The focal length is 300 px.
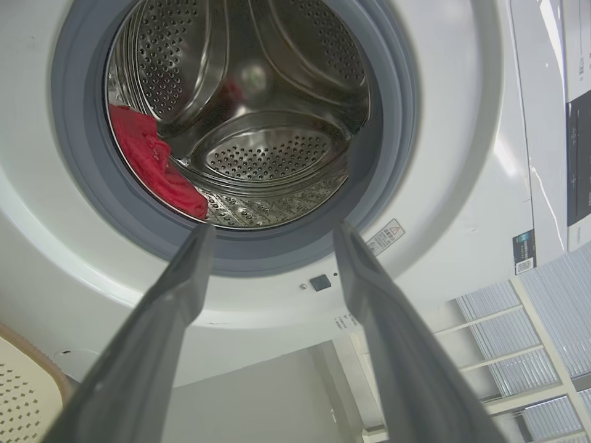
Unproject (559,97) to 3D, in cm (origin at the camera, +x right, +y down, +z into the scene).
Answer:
(23.6, -11.1, 26.9)

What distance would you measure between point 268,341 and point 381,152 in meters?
0.299

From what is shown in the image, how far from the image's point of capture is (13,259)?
32.5 centimetres

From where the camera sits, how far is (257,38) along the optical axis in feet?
1.844

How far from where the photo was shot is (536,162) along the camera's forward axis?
0.301 m

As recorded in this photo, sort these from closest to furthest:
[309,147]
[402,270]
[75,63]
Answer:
[75,63]
[402,270]
[309,147]

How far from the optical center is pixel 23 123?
10.33 inches

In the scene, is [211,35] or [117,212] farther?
[211,35]

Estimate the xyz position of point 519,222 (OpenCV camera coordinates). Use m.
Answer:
(0.246, 0.001, 0.340)

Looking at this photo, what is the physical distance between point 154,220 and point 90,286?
111 millimetres

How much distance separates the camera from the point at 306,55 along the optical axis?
0.578m

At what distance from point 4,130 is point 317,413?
1.490 meters

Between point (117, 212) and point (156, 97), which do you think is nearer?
point (117, 212)

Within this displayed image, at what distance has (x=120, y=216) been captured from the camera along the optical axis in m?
0.325

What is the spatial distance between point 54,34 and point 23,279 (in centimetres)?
28.8

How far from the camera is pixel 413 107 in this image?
276 mm

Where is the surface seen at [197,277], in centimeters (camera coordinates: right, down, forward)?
(-3.0, 1.7, 9.0)

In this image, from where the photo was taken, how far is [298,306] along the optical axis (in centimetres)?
41.4

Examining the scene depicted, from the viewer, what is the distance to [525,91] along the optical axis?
26.2 centimetres

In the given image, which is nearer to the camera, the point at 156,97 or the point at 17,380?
the point at 17,380

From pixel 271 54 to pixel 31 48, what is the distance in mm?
432

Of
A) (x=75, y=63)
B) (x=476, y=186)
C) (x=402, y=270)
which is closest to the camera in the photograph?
(x=75, y=63)

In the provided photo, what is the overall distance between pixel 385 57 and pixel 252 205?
1.663ft
